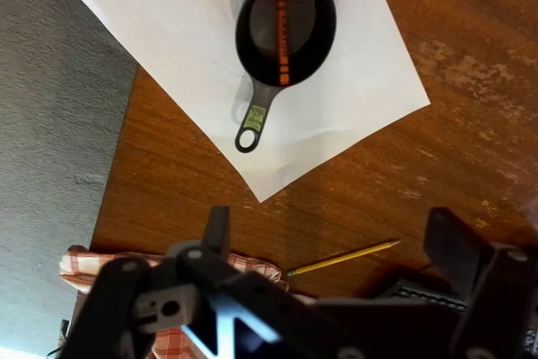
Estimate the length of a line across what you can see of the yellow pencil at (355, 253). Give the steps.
Actual span ~ 17.1 cm
Endpoints: (287, 274), (400, 241)
Span in pixels = sqrt((400 - 287)**2 + (274 - 241)**2) = 118 px
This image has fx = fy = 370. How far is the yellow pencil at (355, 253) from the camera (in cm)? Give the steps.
Distance = focal length * actual span / span in pixels = 370 * 17.1 / 118 = 53.6 cm
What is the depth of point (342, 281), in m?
0.577
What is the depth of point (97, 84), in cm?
113.7
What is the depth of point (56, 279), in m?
1.730
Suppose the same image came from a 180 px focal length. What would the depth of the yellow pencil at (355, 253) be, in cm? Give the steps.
Distance = focal length * actual span / span in pixels = 180 * 17.1 / 118 = 26.1 cm
